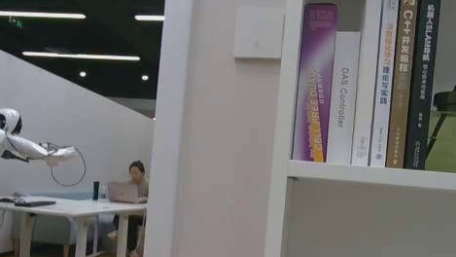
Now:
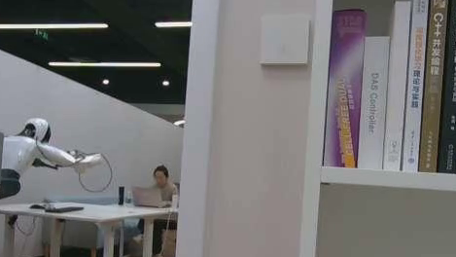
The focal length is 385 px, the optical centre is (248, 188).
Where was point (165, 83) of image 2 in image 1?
[144, 77]
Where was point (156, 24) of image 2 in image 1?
[135, 17]
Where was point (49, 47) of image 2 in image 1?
[23, 36]
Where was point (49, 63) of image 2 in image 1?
[23, 53]
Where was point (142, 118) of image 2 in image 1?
[119, 112]
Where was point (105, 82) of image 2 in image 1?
[82, 74]
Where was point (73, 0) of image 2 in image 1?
out of view
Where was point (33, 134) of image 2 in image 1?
[3, 125]
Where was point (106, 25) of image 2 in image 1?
[83, 16]
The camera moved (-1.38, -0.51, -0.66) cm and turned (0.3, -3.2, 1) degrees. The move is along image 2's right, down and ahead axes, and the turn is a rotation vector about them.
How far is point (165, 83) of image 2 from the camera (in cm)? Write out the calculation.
Match in image 1: (144, 77)
Lens distortion: small
Corrected for the turn = (144, 77) rotated by (-0.3, 3.2, -1) degrees = (165, 82)
Shift in y = 82 - 83 = -1 px, too small to triangulate
Depth by eye ≈ 595.6 cm
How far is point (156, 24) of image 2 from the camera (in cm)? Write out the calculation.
Match in image 1: (135, 17)
Lens distortion: small
Corrected for the turn = (135, 17) rotated by (-0.3, 3.2, -1) degrees = (155, 24)
Shift in x = 155 - 156 = -1 px, too small to triangulate
Depth by eye ≈ 558.6 cm
